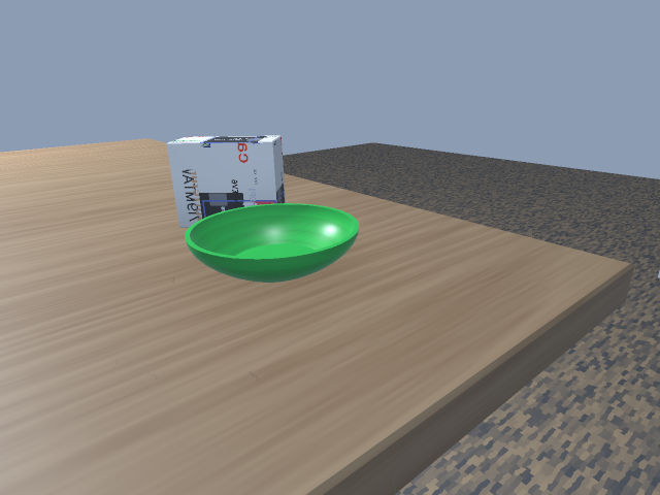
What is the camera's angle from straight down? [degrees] 69°
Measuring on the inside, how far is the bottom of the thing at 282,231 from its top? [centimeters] 2.4 centimetres
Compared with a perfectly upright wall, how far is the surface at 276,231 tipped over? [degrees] 53°
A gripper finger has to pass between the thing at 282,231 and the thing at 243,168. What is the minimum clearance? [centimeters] 2.7 centimetres
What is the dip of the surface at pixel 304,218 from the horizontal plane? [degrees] 56°
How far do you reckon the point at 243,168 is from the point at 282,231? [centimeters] 6.7 centimetres
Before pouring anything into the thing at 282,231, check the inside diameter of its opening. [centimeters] 10.3 centimetres
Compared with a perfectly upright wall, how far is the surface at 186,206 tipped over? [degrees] 0°
